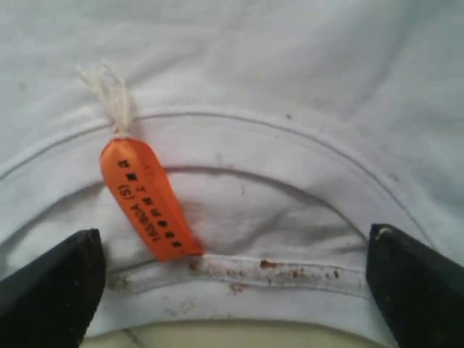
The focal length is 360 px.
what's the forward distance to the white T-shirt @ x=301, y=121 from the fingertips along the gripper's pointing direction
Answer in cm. about 1.8 centimetres
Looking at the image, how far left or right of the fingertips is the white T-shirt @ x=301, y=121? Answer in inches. 0.9 inches right
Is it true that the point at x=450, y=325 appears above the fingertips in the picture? no
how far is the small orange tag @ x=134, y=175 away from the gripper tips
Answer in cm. about 4.2 centimetres
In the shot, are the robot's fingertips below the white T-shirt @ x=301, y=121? yes
